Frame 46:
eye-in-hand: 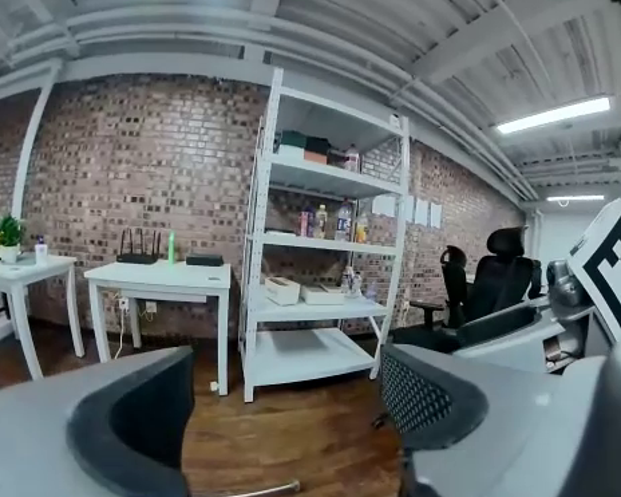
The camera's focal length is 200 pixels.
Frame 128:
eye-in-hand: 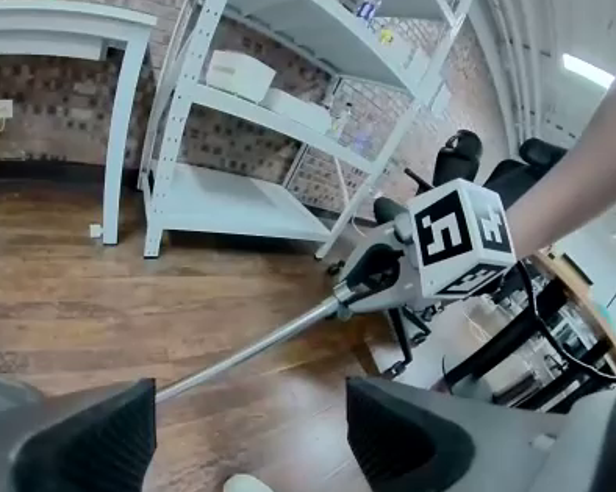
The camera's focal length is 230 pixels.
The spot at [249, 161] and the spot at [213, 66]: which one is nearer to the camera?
the spot at [213, 66]
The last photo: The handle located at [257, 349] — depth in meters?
0.29 meters
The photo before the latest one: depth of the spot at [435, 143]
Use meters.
2.36 meters
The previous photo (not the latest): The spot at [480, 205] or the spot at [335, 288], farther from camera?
the spot at [480, 205]
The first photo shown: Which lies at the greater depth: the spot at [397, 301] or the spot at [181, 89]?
the spot at [397, 301]
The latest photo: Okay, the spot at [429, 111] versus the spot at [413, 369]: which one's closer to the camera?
the spot at [413, 369]
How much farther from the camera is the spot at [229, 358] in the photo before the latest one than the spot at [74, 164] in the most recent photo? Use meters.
0.62 meters
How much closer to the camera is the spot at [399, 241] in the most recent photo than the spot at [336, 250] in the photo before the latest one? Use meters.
1.62 meters
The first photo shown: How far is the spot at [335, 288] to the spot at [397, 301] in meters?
1.29 meters
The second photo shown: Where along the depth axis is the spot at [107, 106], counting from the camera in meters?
0.78 meters
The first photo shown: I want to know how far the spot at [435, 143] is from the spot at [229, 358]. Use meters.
3.41 meters
